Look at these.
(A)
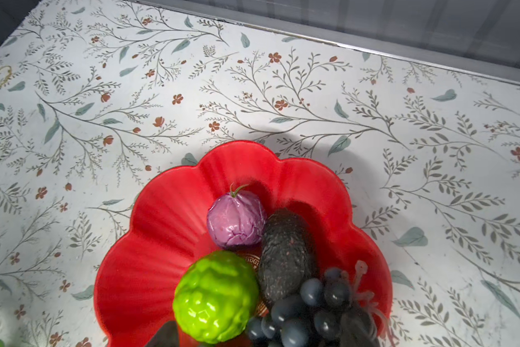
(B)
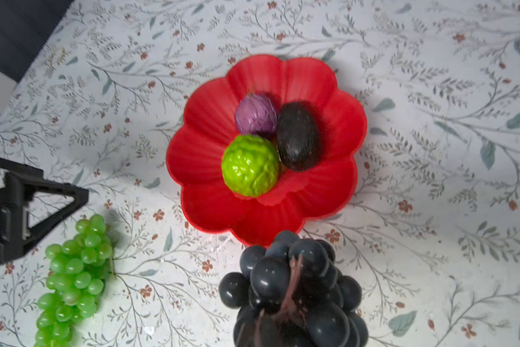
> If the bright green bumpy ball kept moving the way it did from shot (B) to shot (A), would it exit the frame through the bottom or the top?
The bottom
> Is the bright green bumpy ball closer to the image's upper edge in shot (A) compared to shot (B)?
No
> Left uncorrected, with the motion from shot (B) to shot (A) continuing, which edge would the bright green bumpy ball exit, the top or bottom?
Bottom
